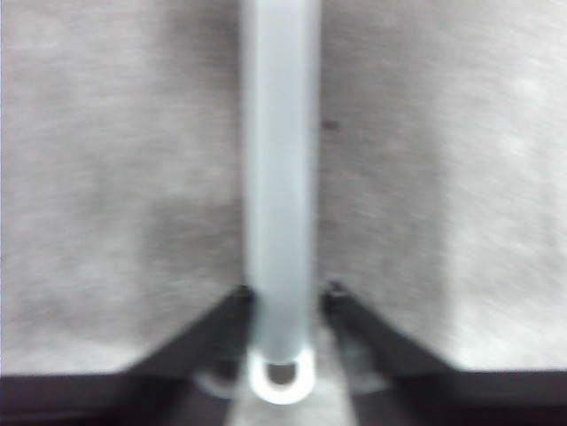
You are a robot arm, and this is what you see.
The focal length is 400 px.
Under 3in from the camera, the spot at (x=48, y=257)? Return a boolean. false
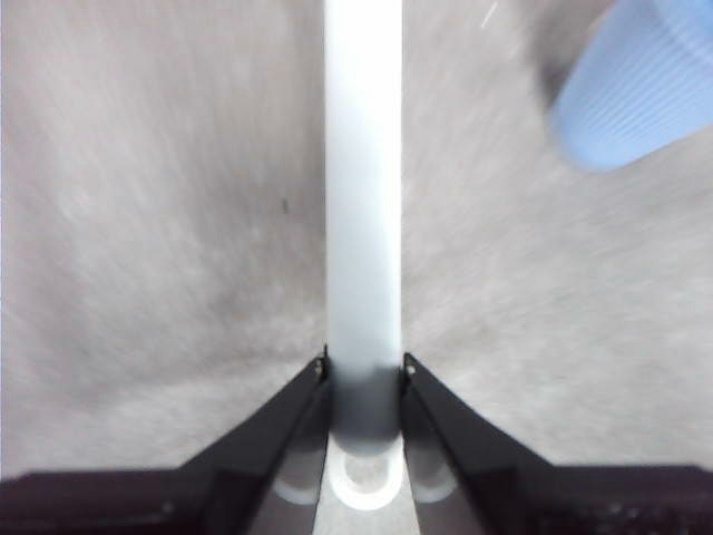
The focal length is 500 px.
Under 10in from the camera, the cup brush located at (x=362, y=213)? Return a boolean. true
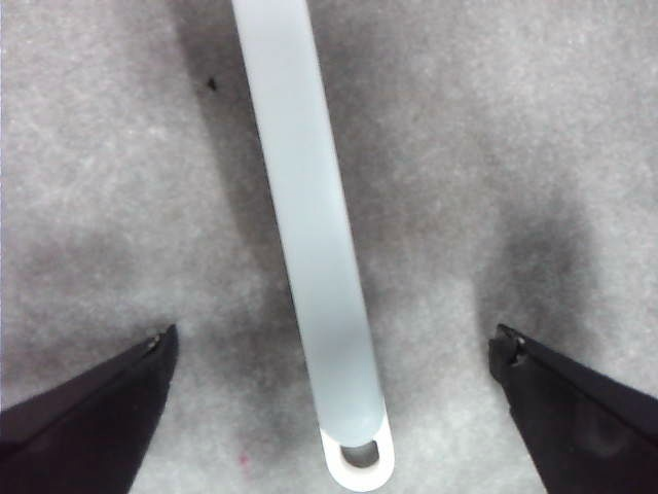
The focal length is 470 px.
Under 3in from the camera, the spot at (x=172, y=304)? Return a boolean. false
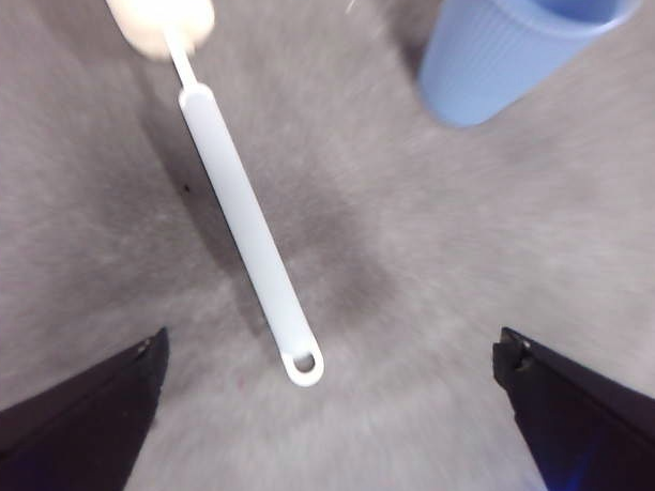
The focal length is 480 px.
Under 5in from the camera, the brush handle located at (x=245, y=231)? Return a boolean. false
